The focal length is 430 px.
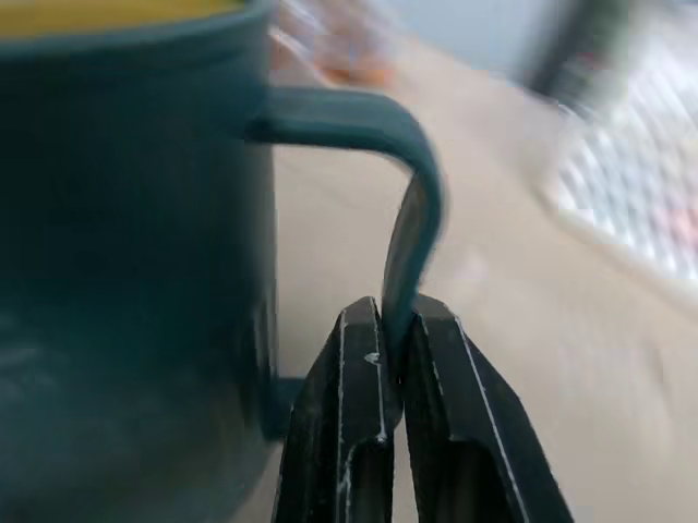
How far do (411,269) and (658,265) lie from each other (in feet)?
0.847

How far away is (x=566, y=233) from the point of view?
267mm

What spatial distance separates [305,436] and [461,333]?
31mm

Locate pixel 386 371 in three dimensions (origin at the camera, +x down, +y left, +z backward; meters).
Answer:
(0.017, -0.007, -0.067)

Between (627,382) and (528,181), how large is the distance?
16.1cm

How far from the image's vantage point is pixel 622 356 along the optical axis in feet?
0.658

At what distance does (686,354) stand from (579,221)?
0.100 metres

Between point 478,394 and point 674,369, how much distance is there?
195 mm

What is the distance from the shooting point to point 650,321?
0.224 m

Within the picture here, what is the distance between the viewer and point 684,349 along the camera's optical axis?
213 millimetres

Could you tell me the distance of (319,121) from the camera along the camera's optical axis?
6.4 centimetres

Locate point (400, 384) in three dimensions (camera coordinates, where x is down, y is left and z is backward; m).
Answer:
(0.023, -0.011, -0.079)

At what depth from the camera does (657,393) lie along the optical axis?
0.187 m

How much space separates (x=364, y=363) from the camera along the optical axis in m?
0.068

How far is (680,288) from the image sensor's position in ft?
0.813

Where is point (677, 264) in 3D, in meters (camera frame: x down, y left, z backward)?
(0.002, -0.206, -0.261)

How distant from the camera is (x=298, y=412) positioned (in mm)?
65
